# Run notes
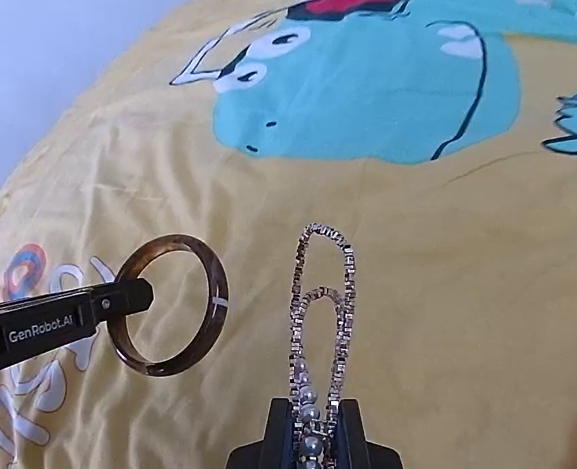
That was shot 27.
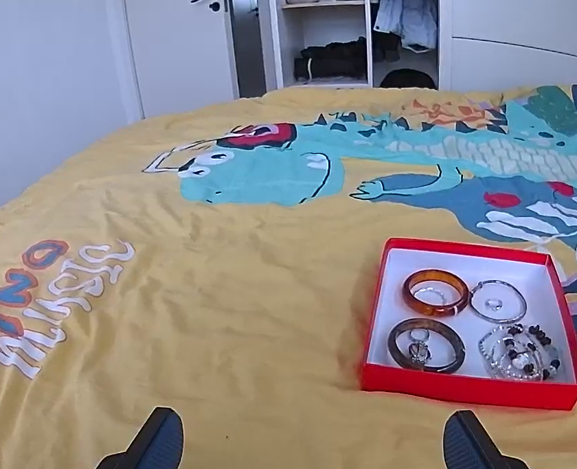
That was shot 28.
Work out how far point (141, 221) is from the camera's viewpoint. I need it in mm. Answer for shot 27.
374 mm
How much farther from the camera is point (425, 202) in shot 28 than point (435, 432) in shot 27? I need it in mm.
457 mm
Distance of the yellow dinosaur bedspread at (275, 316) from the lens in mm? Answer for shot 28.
455 mm
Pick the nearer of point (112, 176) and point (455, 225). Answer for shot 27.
point (455, 225)
